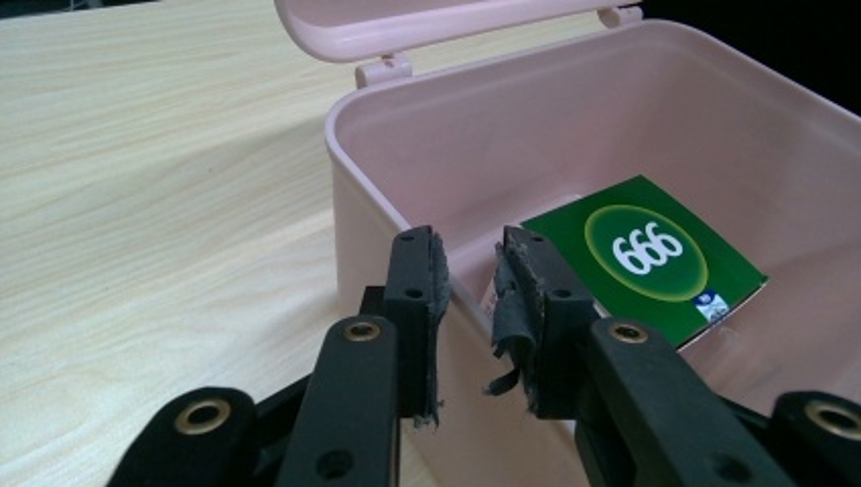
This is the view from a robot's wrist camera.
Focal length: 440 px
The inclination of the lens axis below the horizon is 50°.
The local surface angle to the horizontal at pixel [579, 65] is 83°.
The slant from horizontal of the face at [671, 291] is 3°.
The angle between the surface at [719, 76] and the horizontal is 84°.
